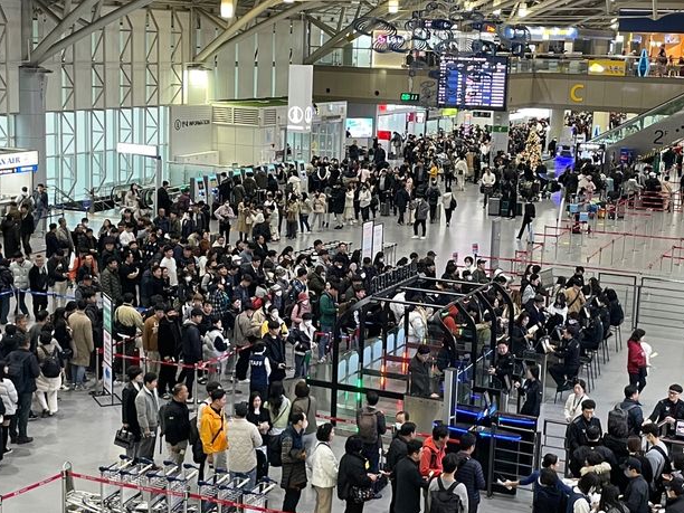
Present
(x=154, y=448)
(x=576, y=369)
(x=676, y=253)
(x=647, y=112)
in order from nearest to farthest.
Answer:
(x=154, y=448)
(x=576, y=369)
(x=676, y=253)
(x=647, y=112)

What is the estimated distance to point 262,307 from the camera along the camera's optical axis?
617 inches

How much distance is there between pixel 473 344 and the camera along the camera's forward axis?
13.3 metres

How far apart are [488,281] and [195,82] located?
20.7m

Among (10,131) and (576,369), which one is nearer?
(576,369)

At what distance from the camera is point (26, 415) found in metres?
12.9

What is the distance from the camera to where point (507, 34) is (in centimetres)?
2796

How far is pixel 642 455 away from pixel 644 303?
11609 millimetres

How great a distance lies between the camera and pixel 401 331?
1533cm

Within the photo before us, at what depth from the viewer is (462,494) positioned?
30.7 feet

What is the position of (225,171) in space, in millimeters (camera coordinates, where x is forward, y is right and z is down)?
(32212, -3489, -2537)

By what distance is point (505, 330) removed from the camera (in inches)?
625

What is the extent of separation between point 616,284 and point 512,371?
7774 millimetres

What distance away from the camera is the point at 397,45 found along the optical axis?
86.5ft

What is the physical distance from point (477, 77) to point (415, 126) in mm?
24677

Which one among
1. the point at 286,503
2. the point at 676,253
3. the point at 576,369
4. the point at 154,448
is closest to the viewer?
the point at 286,503

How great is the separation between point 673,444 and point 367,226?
9.97 meters

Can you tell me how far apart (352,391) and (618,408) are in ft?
10.5

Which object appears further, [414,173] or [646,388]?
[414,173]

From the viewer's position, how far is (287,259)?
18.3 metres

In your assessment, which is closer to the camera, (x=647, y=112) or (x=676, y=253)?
(x=676, y=253)

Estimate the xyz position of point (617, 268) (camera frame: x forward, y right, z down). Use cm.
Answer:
(2424, 618, 28)

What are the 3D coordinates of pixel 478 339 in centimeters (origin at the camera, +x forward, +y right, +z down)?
(1470, 187, 113)
